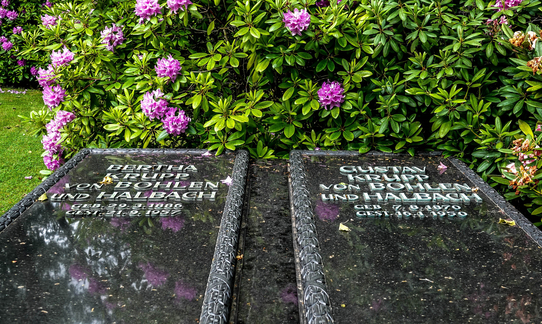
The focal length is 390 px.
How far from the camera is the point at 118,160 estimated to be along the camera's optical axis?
7.80 ft

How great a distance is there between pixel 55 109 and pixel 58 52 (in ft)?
1.24

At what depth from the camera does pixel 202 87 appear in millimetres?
2508

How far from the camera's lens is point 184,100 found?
2705mm

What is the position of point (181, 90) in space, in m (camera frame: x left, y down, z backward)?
(0.61, -0.49, -2.68)

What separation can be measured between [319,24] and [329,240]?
1.45m

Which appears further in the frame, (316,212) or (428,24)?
(428,24)

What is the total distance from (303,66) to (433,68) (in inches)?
32.5

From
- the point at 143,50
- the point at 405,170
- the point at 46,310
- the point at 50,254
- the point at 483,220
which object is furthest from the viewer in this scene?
the point at 143,50

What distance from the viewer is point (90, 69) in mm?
2807

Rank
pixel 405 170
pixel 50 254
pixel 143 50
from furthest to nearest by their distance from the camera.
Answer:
pixel 143 50, pixel 405 170, pixel 50 254

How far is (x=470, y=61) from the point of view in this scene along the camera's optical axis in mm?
2328

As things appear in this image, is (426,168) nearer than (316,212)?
No

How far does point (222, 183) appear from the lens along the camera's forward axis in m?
2.08

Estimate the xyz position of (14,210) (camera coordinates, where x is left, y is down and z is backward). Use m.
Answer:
(1.14, 0.22, -1.75)

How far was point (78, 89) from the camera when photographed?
2.72m

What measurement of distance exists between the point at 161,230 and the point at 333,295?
2.53ft

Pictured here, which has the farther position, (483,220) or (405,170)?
(405,170)

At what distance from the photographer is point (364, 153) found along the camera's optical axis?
8.14ft

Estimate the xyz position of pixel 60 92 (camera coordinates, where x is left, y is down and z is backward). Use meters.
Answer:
(1.40, -0.46, -2.61)

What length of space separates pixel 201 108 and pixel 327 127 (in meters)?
0.90

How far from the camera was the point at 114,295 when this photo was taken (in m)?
1.24

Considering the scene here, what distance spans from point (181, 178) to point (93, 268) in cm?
82
